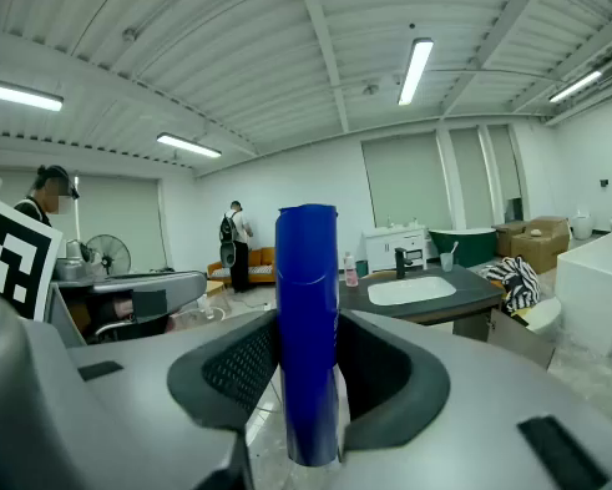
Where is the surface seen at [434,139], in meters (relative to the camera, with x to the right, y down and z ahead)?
(2.350, -1.868, 2.654)

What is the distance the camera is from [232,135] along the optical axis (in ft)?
8.641

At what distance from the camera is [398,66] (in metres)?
1.453

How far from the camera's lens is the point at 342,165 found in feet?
10.467

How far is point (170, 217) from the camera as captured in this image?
351.0cm

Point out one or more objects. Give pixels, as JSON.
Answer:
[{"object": "blue bottle", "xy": [309, 329]}]

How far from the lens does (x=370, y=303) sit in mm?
846

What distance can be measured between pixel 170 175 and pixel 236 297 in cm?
297.8

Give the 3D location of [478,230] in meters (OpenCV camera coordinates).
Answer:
(2.751, -0.156, 2.359)

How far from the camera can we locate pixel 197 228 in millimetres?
4166

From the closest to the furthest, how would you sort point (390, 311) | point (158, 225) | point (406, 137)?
1. point (390, 311)
2. point (406, 137)
3. point (158, 225)

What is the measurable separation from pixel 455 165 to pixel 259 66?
340.8 cm

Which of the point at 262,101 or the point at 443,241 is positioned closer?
the point at 262,101

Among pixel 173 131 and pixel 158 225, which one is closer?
pixel 173 131

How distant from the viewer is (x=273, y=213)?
3726mm

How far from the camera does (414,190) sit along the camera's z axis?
2.930 meters

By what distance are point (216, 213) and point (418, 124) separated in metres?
4.646

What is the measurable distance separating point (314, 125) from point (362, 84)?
118.9 cm
